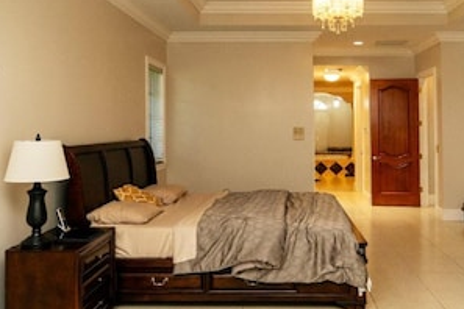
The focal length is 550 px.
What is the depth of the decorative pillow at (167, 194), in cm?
507.0
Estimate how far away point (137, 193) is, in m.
4.598
